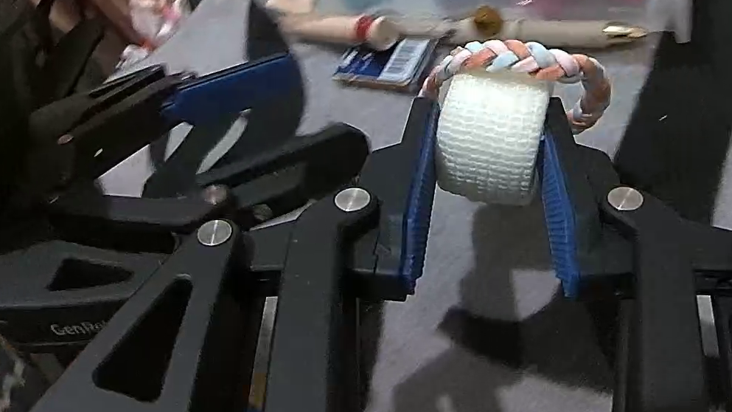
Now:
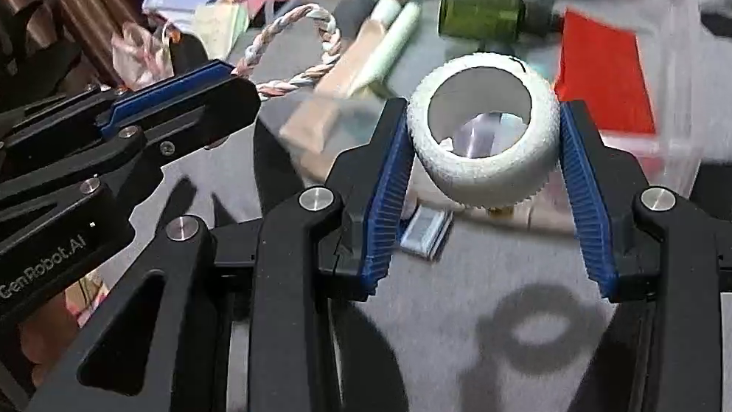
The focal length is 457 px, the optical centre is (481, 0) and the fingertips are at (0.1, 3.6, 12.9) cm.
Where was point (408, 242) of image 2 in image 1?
[388, 75]
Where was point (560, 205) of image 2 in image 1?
[550, 17]
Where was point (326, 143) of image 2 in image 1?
[316, 4]
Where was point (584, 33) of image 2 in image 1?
out of view
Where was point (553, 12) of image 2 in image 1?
out of view
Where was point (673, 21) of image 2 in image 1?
out of view
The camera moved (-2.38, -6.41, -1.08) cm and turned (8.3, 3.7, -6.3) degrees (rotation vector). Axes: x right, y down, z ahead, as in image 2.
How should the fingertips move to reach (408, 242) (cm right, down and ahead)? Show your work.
Same point in image 1: (388, 75)
Lens distortion: too large to triangulate
Depth by eye ≈ 20.5 cm
Right of the camera ≈ -3.7 cm
Down from the camera ≈ 12.2 cm
From the fingertips = (right, down, depth) - fingertips = (-3.7, 12.2, 20.5) - (0.1, 3.6, 12.9) = (-3.8, 8.6, 7.6) cm
Between the fingers? no
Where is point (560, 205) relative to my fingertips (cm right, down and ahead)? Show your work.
Same point in image 1: (550, 17)
Lens distortion: too large to triangulate
Depth by eye ≈ 20.5 cm
Right of the camera ≈ 3.9 cm
Down from the camera ≈ 10.0 cm
From the fingertips = (right, down, depth) - fingertips = (3.9, 10.0, 20.5) - (0.1, 3.6, 12.9) = (3.8, 6.4, 7.6) cm
Between the fingers? no
